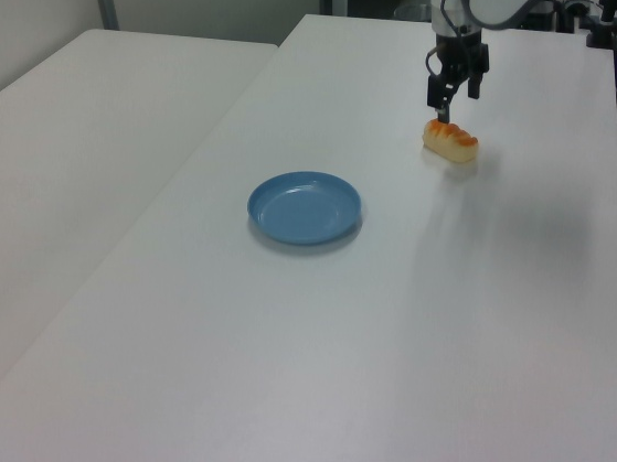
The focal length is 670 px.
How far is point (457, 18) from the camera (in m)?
1.088
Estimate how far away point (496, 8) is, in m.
0.953
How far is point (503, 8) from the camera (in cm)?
95.0
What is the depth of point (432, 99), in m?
1.185
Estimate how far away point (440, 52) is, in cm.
115.5
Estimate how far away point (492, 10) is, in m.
0.957
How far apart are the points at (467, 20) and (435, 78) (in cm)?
11.2
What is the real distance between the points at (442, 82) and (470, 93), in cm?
14.2
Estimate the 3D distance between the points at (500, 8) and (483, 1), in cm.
2.5
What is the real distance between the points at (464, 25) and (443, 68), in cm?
9.5
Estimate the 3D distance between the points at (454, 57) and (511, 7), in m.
0.200
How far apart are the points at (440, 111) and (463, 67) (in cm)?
8.5
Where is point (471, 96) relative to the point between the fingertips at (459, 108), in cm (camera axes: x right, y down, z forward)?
2.8, -2.5, 1.9
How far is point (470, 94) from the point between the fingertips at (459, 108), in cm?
4.3
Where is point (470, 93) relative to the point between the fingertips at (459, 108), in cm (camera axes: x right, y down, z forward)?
2.6, -3.1, 1.7
